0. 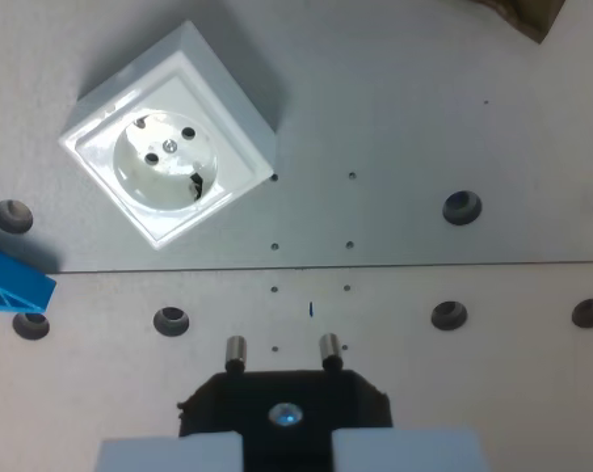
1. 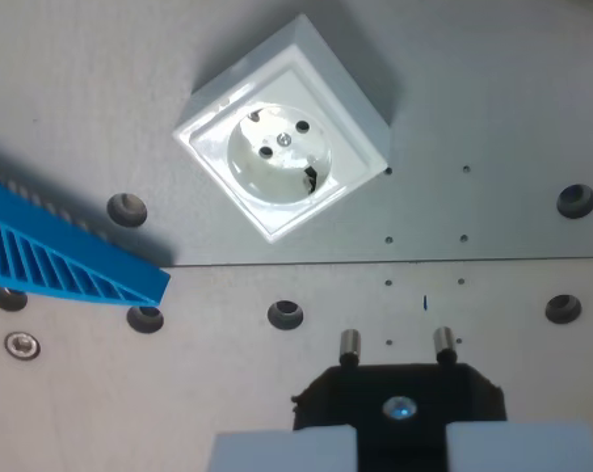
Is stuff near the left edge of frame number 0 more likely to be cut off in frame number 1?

no

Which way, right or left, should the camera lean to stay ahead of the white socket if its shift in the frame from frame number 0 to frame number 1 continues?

right

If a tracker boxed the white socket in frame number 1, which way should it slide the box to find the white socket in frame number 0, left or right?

left

